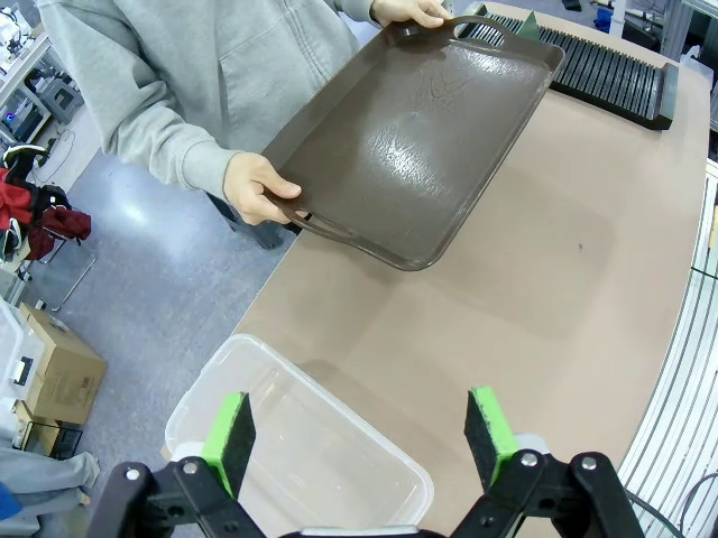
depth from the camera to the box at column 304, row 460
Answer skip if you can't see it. 52.9 centimeters
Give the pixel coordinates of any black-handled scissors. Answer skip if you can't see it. skip
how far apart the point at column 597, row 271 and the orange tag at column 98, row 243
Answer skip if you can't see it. skip
